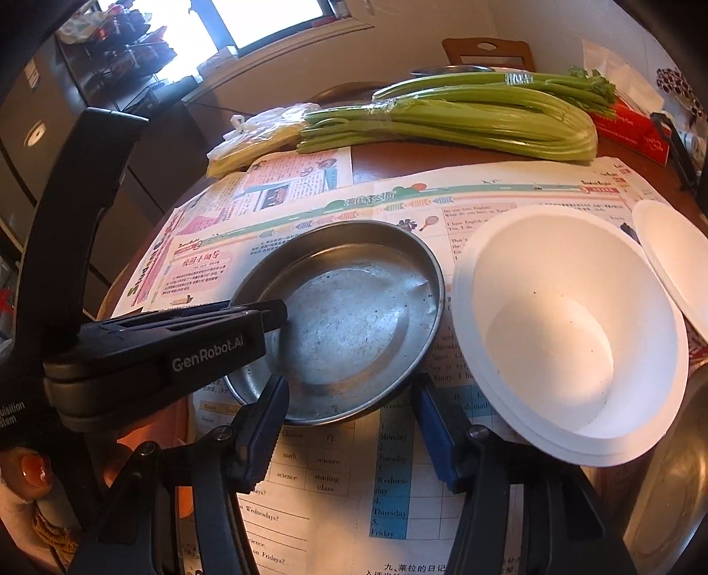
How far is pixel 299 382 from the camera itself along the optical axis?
0.448ft

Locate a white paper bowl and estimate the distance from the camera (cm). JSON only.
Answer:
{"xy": [566, 336], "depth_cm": 10.8}

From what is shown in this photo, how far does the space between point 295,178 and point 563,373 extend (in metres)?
0.334

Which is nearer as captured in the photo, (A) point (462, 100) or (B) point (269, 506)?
(B) point (269, 506)

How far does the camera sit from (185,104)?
80.1 cm

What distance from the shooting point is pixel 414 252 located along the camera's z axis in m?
0.149

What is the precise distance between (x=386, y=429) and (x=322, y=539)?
6.4cm

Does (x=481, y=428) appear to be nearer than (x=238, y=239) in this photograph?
Yes

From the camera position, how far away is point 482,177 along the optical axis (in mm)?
201

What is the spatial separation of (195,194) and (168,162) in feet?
1.919

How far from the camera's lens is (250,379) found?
142 mm

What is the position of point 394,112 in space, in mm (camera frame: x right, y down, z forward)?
(50, -224, 246)

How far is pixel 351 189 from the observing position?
0.804 ft

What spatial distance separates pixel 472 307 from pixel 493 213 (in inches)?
5.23

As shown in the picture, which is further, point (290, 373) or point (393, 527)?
point (290, 373)

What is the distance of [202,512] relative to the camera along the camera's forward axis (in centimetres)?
4.3

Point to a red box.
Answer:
(632,128)

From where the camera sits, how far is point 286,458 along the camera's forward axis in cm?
12.2

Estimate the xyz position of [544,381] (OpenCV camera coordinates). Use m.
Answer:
(0.092, 0.034, 0.102)
